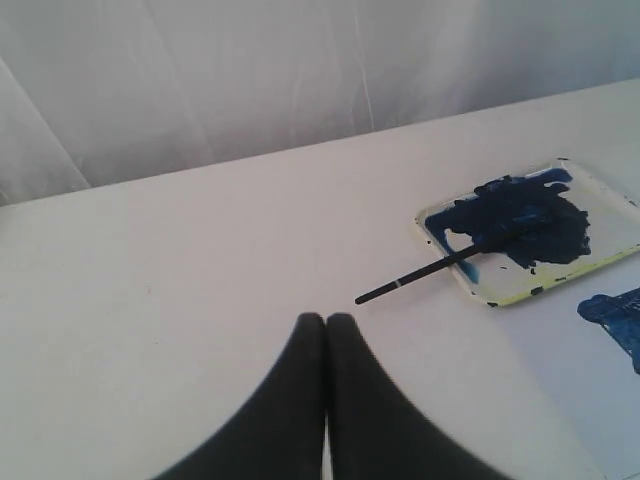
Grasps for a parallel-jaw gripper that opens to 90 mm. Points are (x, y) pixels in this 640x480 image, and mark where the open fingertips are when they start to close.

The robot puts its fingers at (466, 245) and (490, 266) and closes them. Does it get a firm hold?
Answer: No

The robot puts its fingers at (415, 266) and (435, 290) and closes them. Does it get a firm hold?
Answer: Yes

